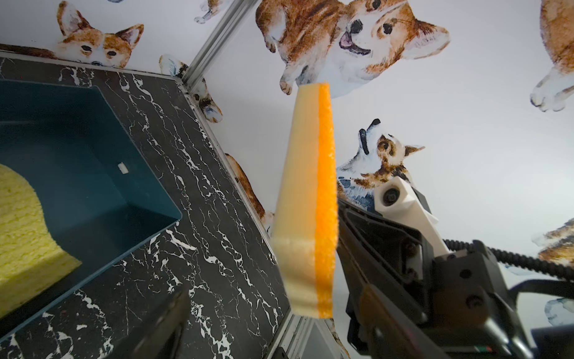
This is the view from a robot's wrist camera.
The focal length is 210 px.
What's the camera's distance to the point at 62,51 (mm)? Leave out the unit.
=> 396
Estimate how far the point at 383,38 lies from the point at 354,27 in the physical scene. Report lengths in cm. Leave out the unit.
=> 6.6
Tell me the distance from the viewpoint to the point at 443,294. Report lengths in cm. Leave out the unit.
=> 12.8
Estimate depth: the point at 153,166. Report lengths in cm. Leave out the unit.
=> 44.6
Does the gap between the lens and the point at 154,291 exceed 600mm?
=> No.
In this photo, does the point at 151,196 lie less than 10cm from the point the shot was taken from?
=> No.
